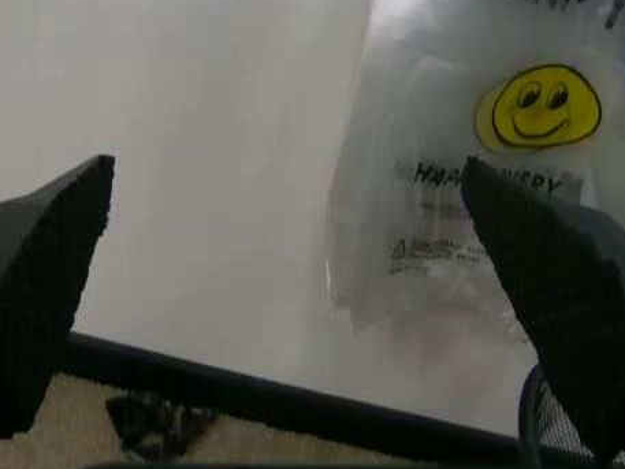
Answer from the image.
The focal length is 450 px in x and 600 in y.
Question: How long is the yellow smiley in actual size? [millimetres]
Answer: ~111mm.

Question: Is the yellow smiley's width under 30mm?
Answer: Nope.

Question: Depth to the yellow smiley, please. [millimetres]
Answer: ~385mm.

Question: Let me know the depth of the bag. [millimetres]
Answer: ~358mm.

